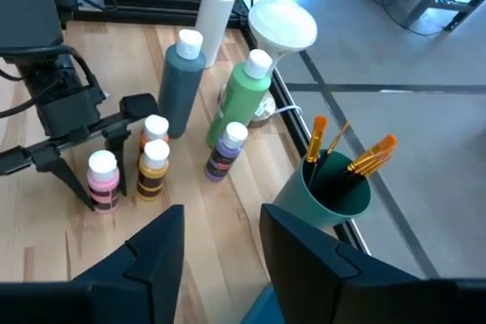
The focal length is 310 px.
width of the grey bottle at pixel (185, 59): 4.4 centimeters
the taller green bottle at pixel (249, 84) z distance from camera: 36.3 centimeters
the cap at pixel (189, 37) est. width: 2.6 centimeters
